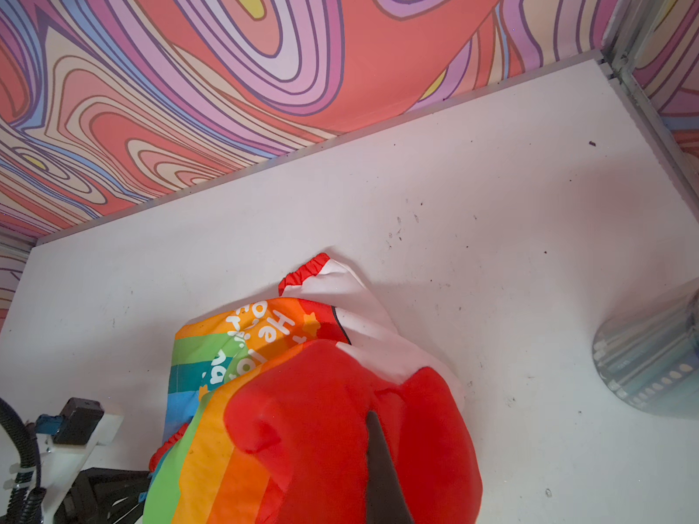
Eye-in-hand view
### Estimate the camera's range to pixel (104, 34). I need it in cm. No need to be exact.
38 centimetres

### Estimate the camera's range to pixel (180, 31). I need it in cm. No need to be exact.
38 centimetres

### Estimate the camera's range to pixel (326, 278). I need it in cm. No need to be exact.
40 centimetres

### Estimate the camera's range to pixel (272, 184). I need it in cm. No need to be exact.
51 centimetres

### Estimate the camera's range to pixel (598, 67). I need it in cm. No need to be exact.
39 centimetres

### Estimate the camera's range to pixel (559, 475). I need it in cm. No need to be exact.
25 centimetres

